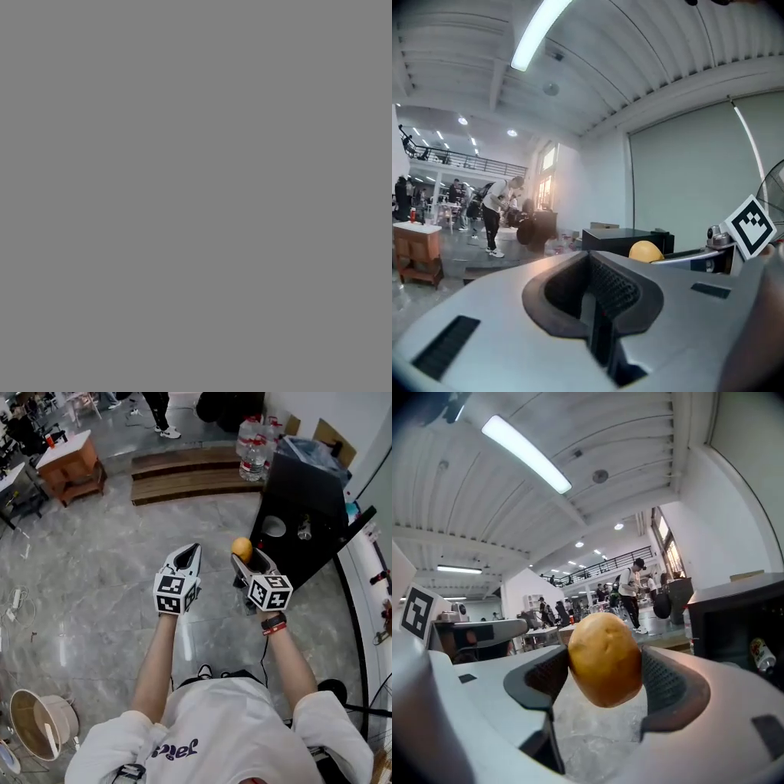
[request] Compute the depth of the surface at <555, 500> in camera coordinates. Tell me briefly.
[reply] The surface at <555, 500> sits 5.2 feet from the camera.
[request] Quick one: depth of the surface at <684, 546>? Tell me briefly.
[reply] From where the picture was taken, the surface at <684, 546> is about 7.5 feet away.
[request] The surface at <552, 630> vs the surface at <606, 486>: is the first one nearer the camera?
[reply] Nope.
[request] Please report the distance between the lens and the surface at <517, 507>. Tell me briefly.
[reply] Measured from the camera, the surface at <517, 507> is 5.4 feet away.
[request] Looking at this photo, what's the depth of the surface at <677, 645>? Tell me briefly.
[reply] The surface at <677, 645> is at a depth of 4.7 feet.
